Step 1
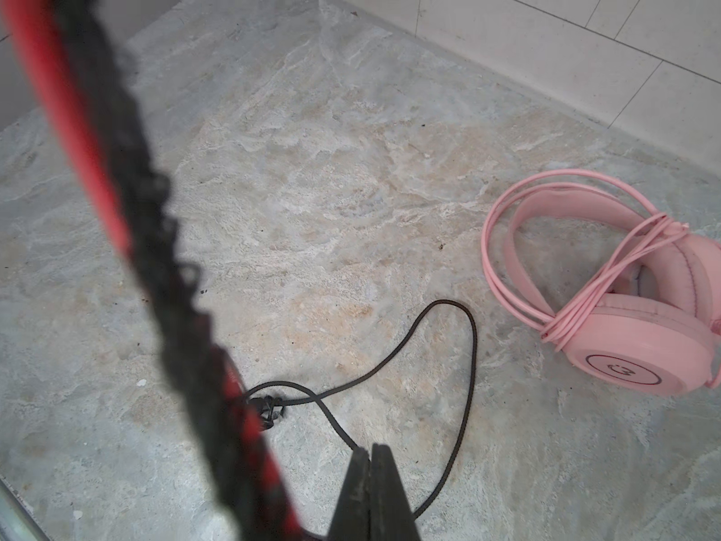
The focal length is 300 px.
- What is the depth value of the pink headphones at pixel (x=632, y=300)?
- Approximately 23.4 centimetres
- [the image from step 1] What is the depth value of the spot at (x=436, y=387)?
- Approximately 29.9 centimetres
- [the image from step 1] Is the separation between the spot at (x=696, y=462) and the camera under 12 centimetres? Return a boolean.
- False
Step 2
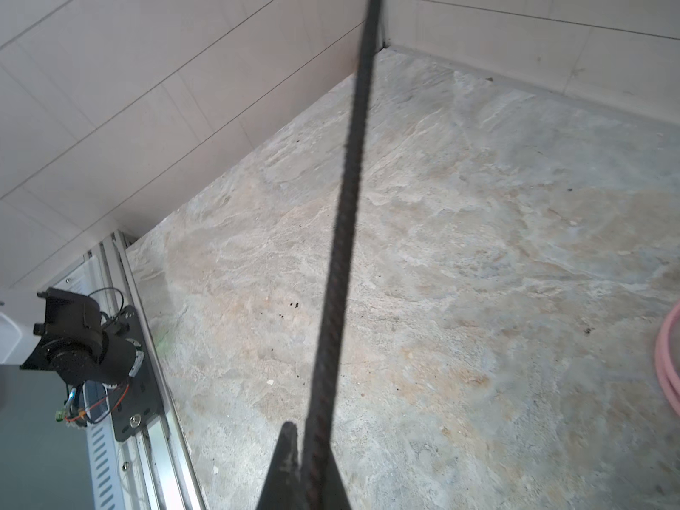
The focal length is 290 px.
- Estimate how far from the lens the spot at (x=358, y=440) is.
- Approximately 30.4 centimetres
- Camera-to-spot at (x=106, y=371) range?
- Approximately 33.8 centimetres
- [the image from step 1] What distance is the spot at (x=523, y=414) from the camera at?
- Approximately 28.5 centimetres
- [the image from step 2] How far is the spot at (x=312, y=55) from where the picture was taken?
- Approximately 66.0 centimetres
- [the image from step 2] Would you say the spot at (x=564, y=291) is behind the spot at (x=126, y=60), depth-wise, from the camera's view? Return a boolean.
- False
